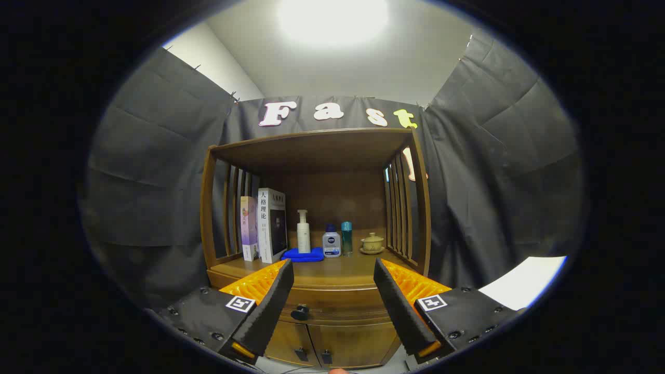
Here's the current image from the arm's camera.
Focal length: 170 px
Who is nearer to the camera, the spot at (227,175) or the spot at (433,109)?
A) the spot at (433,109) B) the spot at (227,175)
B
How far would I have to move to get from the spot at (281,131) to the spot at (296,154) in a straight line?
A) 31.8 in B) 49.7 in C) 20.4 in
A
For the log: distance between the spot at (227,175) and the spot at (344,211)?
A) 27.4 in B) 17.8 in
B
